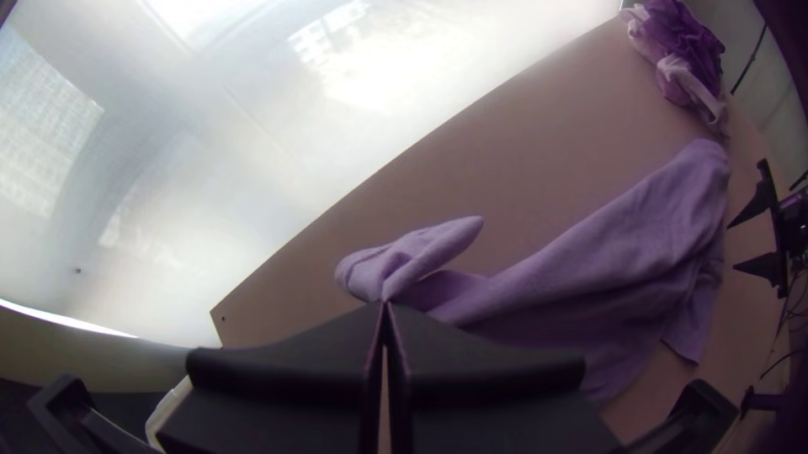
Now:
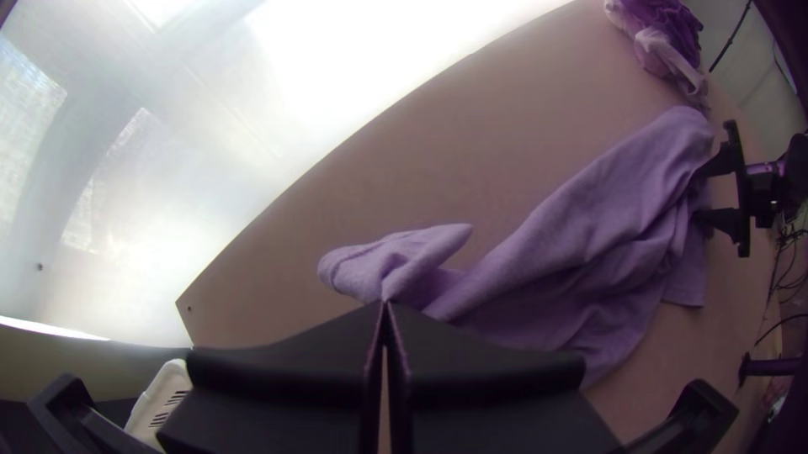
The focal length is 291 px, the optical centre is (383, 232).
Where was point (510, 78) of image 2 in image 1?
[536, 111]
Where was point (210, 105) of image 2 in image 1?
[249, 130]
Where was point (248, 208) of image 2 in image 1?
[284, 226]
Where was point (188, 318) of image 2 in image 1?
[221, 327]
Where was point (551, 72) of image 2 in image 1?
[576, 104]
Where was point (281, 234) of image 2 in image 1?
[315, 257]
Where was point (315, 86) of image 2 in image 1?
[349, 113]
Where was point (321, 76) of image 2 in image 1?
[355, 104]
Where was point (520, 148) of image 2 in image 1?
[542, 183]
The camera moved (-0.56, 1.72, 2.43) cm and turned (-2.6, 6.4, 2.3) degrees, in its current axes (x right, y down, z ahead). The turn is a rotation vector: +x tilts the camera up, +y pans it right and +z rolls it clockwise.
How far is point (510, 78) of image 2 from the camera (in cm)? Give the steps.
In image 1: (536, 111)
Lens distortion: too large to triangulate
Depth ≈ 33.1 cm
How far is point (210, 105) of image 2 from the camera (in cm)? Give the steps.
In image 1: (249, 130)
Lens distortion: too large to triangulate
Depth ≈ 32.7 cm
